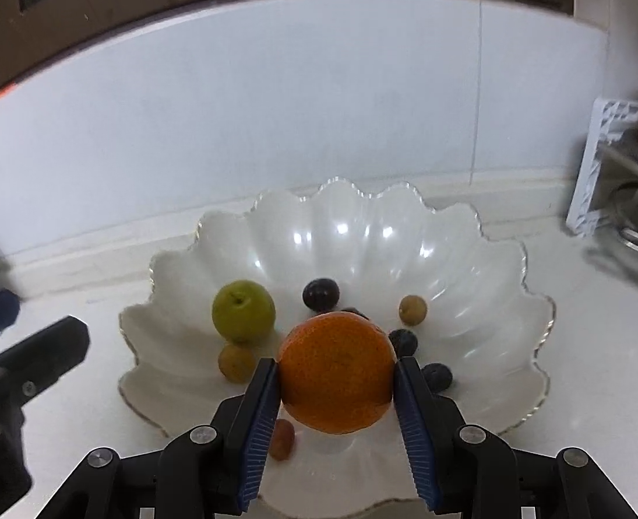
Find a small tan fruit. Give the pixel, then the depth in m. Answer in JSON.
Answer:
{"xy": [238, 362], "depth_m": 0.237}

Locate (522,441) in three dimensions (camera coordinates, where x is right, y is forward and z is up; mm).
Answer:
(133, 187, -119)

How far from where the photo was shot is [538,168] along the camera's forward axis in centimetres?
35.9

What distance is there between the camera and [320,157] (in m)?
0.334

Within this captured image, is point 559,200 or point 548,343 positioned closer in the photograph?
point 548,343

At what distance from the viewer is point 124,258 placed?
1.170 feet

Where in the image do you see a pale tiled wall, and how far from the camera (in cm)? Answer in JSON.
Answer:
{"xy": [272, 102], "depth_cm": 29.7}

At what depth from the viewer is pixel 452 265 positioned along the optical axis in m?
0.277

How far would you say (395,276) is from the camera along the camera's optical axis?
1.005 ft

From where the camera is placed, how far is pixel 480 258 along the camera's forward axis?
25.8cm

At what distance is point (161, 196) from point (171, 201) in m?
0.011

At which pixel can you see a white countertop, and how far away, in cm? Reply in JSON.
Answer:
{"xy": [594, 393], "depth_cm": 19.9}

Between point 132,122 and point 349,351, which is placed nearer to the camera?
point 349,351

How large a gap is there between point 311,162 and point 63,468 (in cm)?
35.1

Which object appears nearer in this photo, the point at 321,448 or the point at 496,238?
the point at 321,448

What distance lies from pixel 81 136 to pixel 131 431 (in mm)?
273

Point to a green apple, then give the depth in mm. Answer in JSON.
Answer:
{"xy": [243, 311], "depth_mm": 247}

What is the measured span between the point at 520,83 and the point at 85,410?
51.0 centimetres

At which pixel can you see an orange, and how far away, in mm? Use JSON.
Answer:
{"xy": [337, 370], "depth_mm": 111}

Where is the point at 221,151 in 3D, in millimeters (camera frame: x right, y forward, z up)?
(-92, 318, 101)

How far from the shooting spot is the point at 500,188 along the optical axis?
1.175 feet

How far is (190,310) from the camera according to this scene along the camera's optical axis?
273 millimetres

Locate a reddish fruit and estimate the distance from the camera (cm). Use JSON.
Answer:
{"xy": [283, 439], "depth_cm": 19.3}
